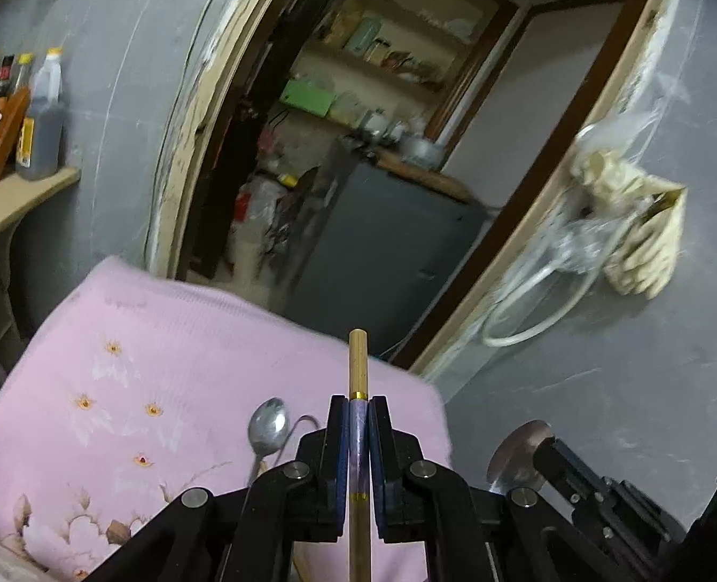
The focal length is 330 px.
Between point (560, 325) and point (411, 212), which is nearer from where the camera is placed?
point (560, 325)

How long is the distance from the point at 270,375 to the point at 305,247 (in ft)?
2.76

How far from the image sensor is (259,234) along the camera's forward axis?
59.36 inches

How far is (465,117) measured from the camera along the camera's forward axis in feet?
4.84

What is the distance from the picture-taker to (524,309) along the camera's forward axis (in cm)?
73.7

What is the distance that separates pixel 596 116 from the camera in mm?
513

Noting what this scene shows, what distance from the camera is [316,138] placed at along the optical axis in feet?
5.58

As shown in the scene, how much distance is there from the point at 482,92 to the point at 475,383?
1.43m

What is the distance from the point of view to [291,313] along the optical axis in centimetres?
116.0

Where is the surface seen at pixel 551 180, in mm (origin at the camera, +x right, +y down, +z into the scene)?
(428, -257, 618)

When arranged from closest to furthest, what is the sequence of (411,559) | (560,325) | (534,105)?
1. (411,559)
2. (560,325)
3. (534,105)

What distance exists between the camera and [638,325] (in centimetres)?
45.5

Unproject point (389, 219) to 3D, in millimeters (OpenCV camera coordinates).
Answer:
(95, -221, 993)

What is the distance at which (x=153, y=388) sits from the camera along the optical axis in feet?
0.81

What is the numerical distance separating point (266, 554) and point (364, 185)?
0.94 metres

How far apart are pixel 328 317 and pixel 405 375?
771 mm

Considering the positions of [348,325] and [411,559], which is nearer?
[411,559]

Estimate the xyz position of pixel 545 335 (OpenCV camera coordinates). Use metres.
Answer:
(0.438, 0.094, 0.676)

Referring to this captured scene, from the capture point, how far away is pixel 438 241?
107.4cm

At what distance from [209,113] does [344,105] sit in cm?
132.3

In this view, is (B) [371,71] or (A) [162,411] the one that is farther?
(B) [371,71]

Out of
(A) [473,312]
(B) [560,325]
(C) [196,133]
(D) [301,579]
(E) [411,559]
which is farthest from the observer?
(A) [473,312]

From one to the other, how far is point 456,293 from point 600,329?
0.38 metres
